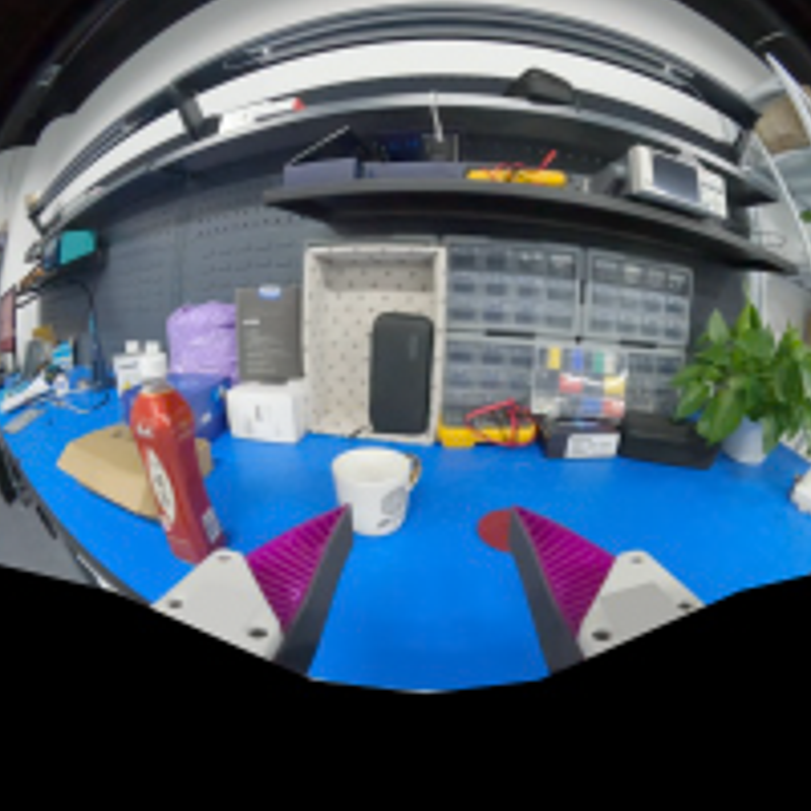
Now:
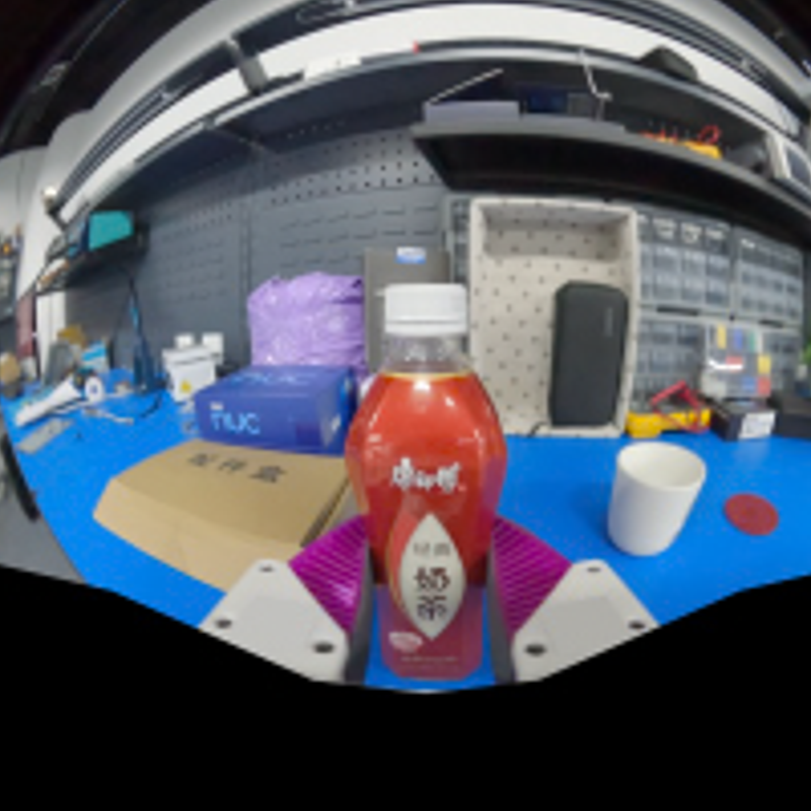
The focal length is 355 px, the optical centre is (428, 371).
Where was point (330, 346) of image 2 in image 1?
[217, 360]
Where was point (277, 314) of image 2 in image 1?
[183, 334]
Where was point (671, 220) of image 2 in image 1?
[507, 250]
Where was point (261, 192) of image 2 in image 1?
[191, 223]
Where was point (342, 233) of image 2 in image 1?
[246, 262]
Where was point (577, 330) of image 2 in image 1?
[385, 354]
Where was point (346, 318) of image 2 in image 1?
[228, 339]
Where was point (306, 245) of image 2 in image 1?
[220, 271]
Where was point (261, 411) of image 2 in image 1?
hidden
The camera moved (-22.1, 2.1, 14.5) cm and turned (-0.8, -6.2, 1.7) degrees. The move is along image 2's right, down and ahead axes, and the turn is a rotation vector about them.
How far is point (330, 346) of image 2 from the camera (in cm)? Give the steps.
Same point in image 1: (217, 360)
Lens distortion: too large to triangulate
Depth by eye ≈ 57.4 cm
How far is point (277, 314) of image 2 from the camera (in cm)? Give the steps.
Same point in image 1: (183, 334)
Lens distortion: too large to triangulate
Depth by eye ≈ 56.7 cm
